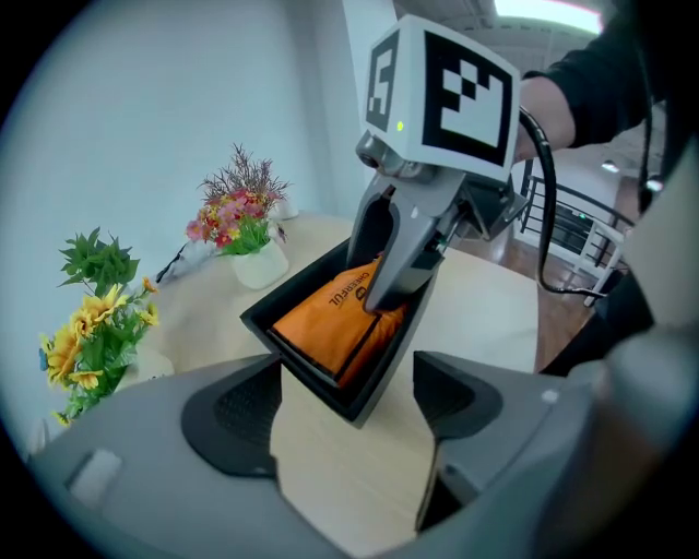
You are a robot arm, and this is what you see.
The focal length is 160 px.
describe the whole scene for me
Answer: A wrist or hand-held gripper camera looks over a light round-edged table where a second gripper, topped with a white cube carrying black-and-white markers, reaches into a black tray holding an orange packet. Flower arrangements stand along the left side by a pale wall. Someone's arm in a dark sleeve is at the upper right, with a railing and wood-look floor behind.
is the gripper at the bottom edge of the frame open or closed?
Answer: It's open, with a wide gap between its two fingers.
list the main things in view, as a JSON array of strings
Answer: ["black tray", "orange packet", "gripper with marker cube", "near gripper fingers", "pink and red flowers in a white pot", "yellow flowers", "table", "person's arm", "black cable", "railing", "ceiling light"]
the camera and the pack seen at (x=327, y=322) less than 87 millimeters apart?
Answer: no
